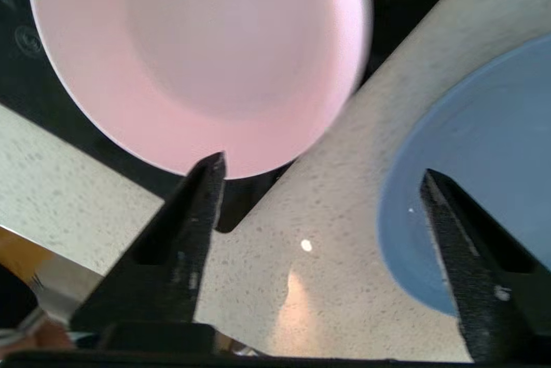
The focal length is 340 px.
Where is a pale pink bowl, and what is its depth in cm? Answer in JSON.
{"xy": [202, 75], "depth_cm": 17.7}
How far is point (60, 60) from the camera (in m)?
0.15
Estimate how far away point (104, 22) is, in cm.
15.7
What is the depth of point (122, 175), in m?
0.21
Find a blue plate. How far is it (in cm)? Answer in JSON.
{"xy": [520, 132], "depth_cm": 19.9}
